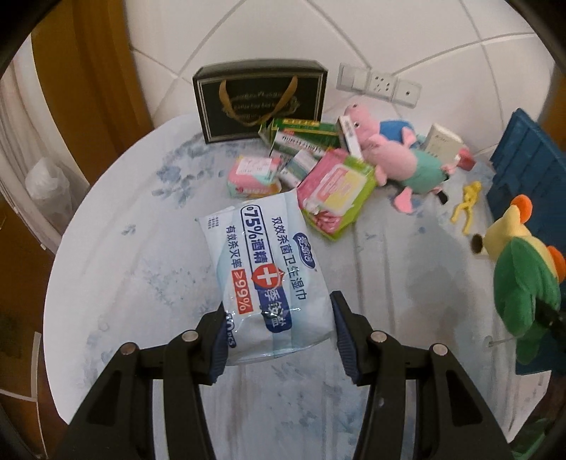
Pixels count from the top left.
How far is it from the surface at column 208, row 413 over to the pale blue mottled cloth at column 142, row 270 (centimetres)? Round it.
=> 24 centimetres
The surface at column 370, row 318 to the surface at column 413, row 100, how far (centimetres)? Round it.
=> 63 centimetres
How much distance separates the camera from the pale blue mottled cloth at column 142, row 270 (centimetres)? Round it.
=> 30 centimetres
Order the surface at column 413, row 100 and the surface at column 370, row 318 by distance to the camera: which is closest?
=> the surface at column 370, row 318
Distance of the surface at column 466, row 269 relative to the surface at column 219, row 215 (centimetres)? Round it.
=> 44 centimetres
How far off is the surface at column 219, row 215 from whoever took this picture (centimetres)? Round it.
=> 13 centimetres
